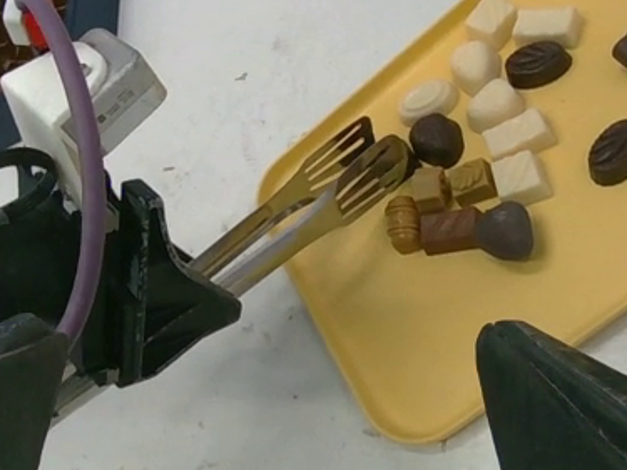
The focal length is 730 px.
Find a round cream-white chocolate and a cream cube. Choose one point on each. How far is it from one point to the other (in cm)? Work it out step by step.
Round cream-white chocolate: pixel (430, 99), depth ≈ 44.3 cm
Cream cube: pixel (524, 132), depth ≈ 39.8 cm
Offset across the image ≈ 5.0 cm
Depth offset = 44.3 − 39.8 = 4.5 cm
Distance = √(offset across the image² + depth offset²) = √(5.0² + 4.5²) = 6.7 cm
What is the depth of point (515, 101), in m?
0.411
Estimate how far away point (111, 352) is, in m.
0.334
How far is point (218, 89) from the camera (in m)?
0.581
